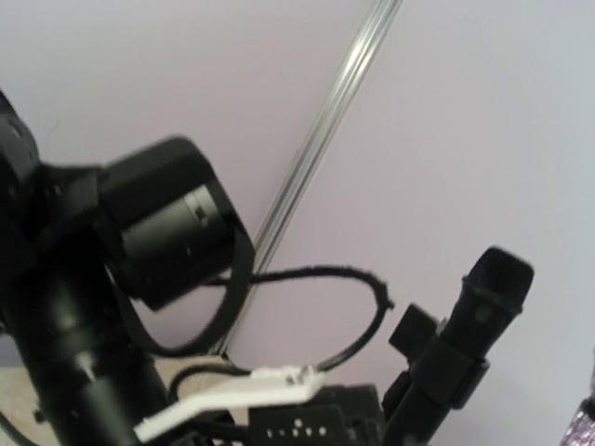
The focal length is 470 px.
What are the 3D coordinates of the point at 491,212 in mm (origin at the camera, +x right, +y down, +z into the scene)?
(263, -14, 602)

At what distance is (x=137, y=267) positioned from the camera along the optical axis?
19.9cm

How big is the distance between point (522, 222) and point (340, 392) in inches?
19.72

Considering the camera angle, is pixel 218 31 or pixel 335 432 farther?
pixel 218 31

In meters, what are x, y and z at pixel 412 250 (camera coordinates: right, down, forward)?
(0.170, 0.039, 0.662)

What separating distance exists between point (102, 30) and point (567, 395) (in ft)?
2.248

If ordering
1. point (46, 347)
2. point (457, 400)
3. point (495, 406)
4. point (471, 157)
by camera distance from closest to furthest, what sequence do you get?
point (46, 347) → point (457, 400) → point (495, 406) → point (471, 157)

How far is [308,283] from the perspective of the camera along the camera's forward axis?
76.5 centimetres

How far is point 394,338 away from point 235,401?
246mm

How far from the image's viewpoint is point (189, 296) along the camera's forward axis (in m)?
0.781

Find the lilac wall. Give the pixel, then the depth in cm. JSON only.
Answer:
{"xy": [446, 111], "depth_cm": 66.2}

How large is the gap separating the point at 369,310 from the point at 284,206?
0.234 metres

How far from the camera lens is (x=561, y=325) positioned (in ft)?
1.724

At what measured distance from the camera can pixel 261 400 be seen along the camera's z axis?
163mm

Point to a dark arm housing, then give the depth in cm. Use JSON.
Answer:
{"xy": [167, 223], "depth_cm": 20.2}

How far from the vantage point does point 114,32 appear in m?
0.491

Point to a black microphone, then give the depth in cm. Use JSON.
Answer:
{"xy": [483, 297], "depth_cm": 30.9}

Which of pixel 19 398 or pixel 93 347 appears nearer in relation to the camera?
pixel 93 347

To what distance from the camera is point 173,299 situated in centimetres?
21.6

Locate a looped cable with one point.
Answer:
[307,274]

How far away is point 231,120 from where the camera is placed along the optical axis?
672mm
